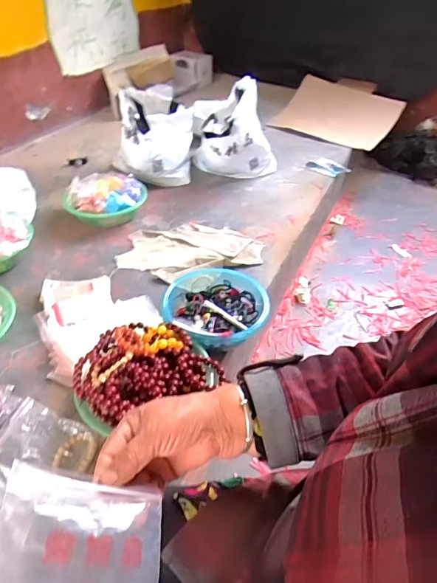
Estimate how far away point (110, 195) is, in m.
1.155
